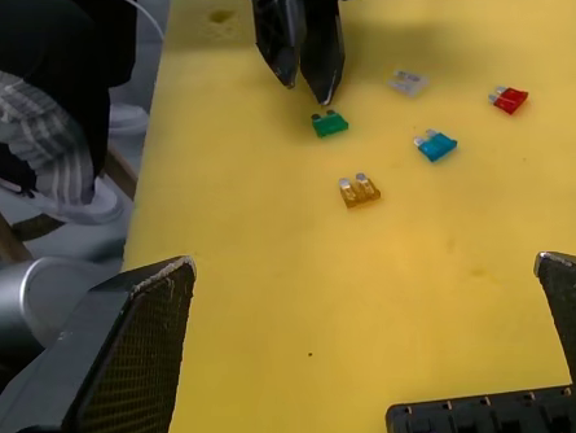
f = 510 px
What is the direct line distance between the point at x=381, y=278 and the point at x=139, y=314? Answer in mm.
I'd say 177 millimeters.
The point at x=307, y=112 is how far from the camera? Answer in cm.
Close to 30.7 centimeters.
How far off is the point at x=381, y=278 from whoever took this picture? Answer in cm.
Looks like 23.9 centimeters.
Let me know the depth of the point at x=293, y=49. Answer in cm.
Looks like 27.0 centimeters.
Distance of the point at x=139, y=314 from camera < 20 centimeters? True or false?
true
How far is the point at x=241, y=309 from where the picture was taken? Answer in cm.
I'd estimate 23.7 centimeters.
